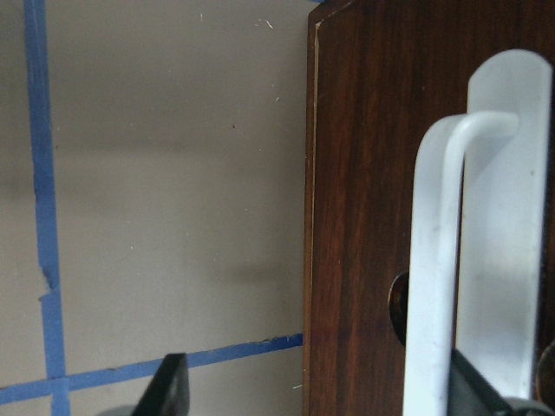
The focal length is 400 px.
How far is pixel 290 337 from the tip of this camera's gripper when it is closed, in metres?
0.140

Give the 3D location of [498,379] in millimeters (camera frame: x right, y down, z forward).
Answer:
(72, 58, 133)

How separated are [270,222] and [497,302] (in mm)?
168

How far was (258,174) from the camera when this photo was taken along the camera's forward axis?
27.2 centimetres

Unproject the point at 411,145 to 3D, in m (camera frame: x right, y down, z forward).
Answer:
(0.060, -0.028, 0.188)

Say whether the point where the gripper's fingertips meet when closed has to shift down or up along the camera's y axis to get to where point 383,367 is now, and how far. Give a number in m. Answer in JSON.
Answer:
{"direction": "down", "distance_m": 0.026}

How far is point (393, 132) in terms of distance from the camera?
0.653 feet

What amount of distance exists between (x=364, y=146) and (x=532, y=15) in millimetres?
101

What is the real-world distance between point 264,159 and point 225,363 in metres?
0.143

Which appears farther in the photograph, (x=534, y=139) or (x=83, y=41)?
(x=83, y=41)

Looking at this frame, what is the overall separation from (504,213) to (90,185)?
208mm

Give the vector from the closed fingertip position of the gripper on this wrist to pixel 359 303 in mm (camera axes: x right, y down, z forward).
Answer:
(33, -4, 70)

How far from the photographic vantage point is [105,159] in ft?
0.761

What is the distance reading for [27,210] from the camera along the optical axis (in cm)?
21.8

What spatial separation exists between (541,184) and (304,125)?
17.8cm

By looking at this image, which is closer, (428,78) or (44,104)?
(428,78)

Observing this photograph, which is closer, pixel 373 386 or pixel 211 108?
pixel 373 386

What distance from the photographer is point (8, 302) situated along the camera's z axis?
218mm

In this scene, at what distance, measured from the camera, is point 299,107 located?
280mm

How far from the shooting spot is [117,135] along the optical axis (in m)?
0.234

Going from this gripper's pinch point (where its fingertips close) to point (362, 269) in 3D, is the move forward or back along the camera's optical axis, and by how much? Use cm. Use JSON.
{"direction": "forward", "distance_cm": 6.5}

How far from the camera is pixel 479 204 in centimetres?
13.7

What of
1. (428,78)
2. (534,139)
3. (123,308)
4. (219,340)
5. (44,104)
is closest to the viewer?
(534,139)

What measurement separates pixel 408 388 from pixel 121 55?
222 millimetres

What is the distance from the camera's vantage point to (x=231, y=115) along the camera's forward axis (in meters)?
0.261

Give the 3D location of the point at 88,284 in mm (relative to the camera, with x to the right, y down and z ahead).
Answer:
(-114, 46, 234)

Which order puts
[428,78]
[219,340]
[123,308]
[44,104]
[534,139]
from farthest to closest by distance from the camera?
[219,340] > [123,308] > [44,104] > [428,78] > [534,139]
